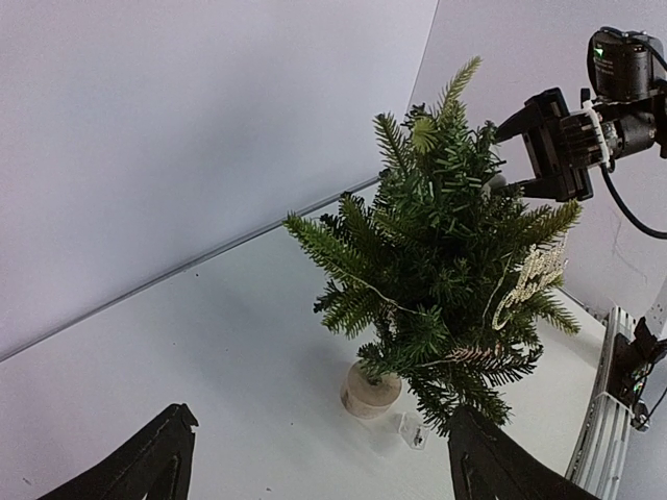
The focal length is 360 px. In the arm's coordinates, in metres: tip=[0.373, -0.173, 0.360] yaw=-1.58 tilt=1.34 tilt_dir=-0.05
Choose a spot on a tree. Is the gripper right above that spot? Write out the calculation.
Tree: pixel (424, 263)
Where the gripper would land: below the picture
Error right in the picture ≈ 0.070 m
Error up in the picture ≈ 0.123 m
Picture right, in the arm's axes = (cos(yaw), sin(yaw)) = (cos(-1.58), sin(-1.58)) = (-0.009, -1.000)
Picture up, in the arm's axes = (-sin(yaw), cos(yaw)) = (1.000, -0.009)
Move = error right × picture right + error up × picture up = 0.070 × (-0.009, -1.000) + 0.123 × (1.000, -0.009) = (0.122, -0.071) m
Target = tip + move = (0.373, -0.173) + (0.122, -0.071) = (0.495, -0.244) m
Length of the move = √(0.122² + (-0.071)²) = 0.141 m
Lined up (within 0.02 m)? 0.141 ≥ 0.02, so no
